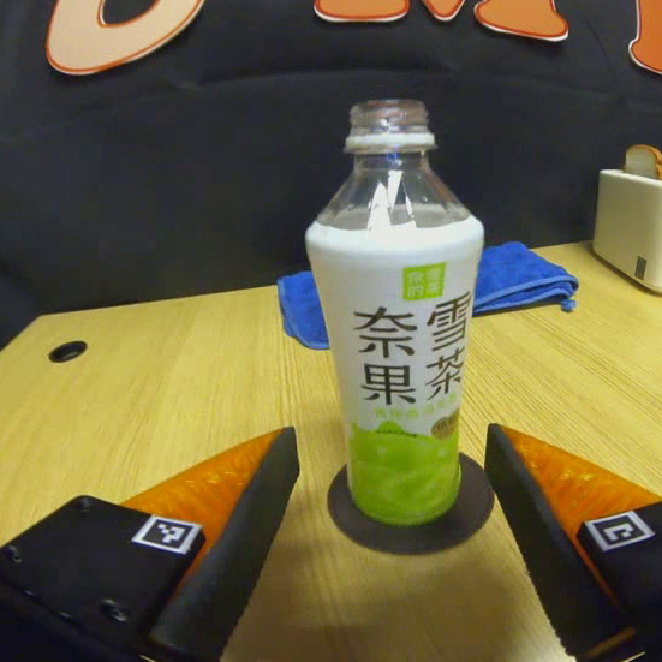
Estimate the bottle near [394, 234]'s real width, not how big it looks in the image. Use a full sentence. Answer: The breadth of the bottle near [394, 234] is about 48 mm.
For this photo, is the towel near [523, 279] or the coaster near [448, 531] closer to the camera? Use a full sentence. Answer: For the towel near [523, 279] versus the coaster near [448, 531], closer to the camera is the coaster.
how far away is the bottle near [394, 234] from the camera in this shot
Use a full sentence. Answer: The z-distance from the camera to the bottle near [394, 234] is 105 mm.
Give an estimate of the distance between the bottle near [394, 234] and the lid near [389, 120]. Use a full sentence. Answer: The distance from the bottle near [394, 234] to the lid near [389, 120] is 42 mm.
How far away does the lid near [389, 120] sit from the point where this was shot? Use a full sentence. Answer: The camera sees the lid near [389, 120] at a depth of 110 mm.
